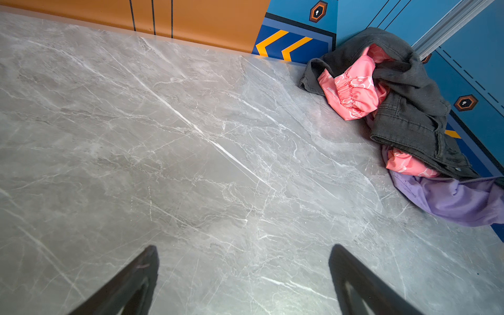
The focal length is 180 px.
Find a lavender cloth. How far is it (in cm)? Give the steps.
Location: (452, 200)
Opposite edges: (445, 219), (447, 178)
Size in pixels = sqrt((447 - 445)**2 + (219 - 178)**2) = 41 px
True size ~ 8.4 cm
Depth = focal length * true size / size in pixels = 180 * 8.4 / 41 = 36.9 cm
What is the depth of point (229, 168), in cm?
27.9
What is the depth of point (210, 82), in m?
0.352
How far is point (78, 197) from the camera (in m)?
0.198
